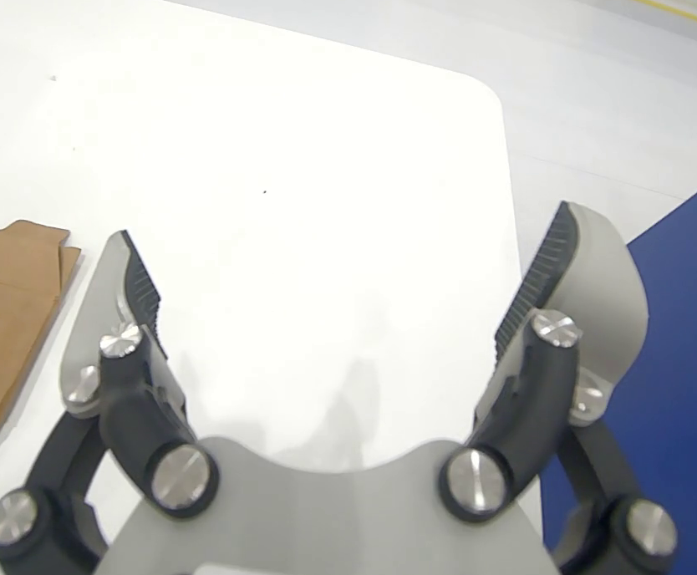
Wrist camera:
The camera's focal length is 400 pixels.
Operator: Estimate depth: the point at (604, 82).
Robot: Somewhere near 183.5 cm.
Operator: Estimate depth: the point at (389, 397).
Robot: Somewhere near 28.7 cm.
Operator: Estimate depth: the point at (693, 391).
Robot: Somewhere near 29.9 cm.
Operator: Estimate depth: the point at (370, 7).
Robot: Somewhere near 174.3 cm.
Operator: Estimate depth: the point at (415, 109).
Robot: Somewhere near 42.4 cm.
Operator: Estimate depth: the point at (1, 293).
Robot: Somewhere near 25.0 cm.
